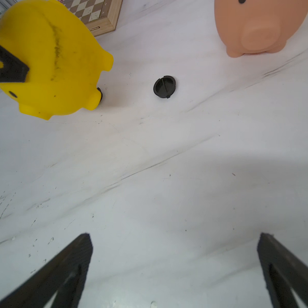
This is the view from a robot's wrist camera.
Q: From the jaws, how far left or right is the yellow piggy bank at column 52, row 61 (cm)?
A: Best guess: 12 cm to the left.
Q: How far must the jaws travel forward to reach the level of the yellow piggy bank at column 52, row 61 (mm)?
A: 117 mm ahead.
